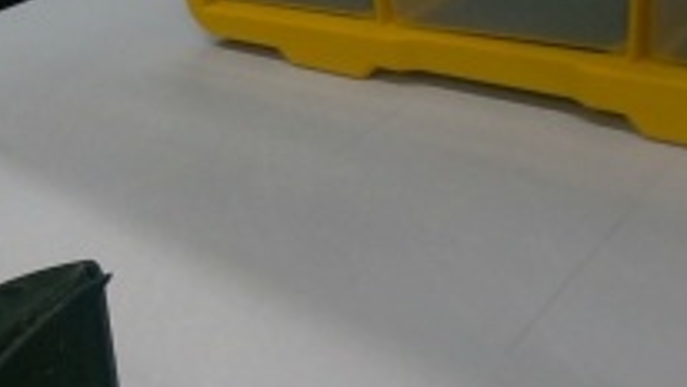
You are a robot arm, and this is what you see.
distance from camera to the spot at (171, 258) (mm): 257
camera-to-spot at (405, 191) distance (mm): 265
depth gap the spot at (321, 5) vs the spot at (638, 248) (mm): 150
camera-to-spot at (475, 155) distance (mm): 277
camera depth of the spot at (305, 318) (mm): 216
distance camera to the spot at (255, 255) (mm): 249
